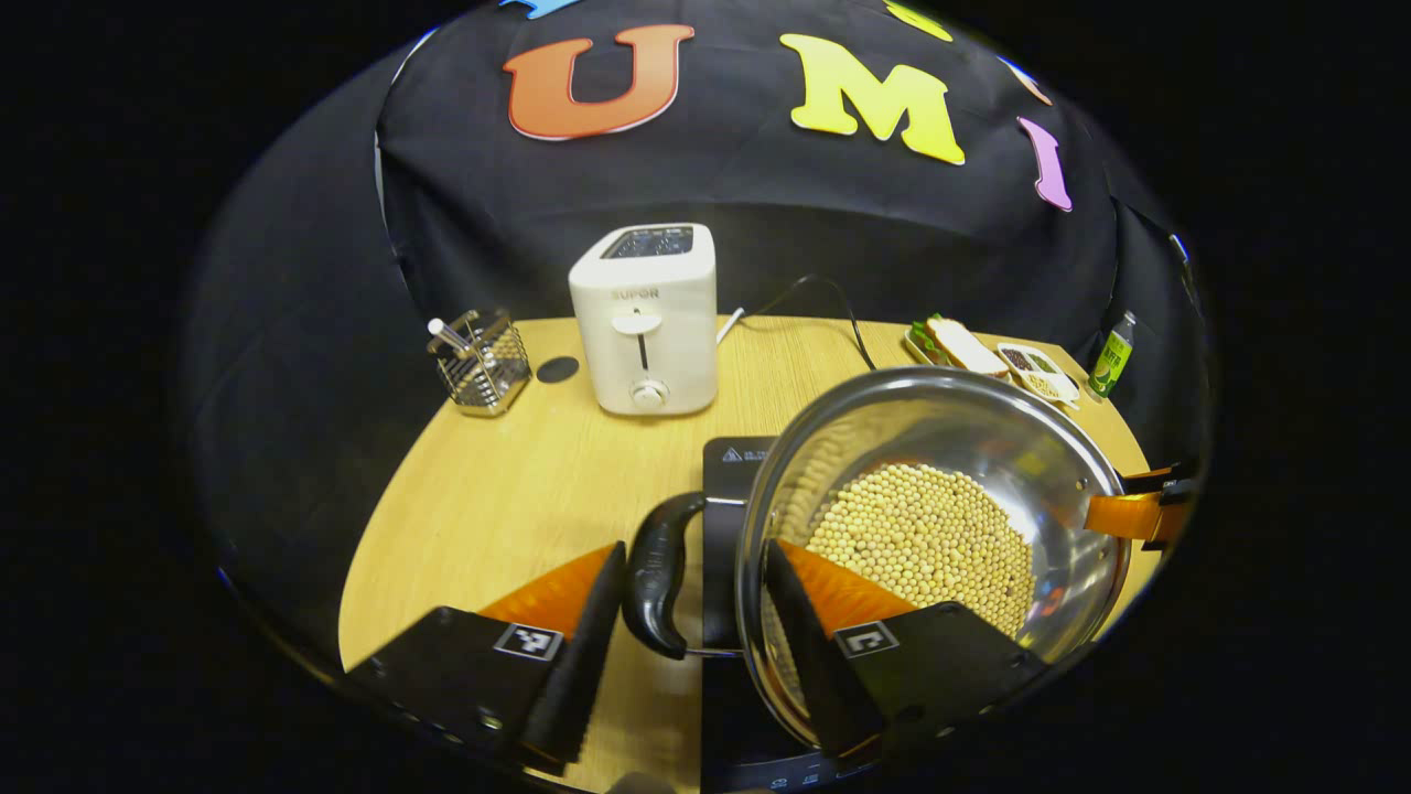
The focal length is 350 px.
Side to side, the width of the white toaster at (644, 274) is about 0.107 metres.
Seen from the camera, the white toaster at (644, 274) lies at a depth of 0.232 metres.
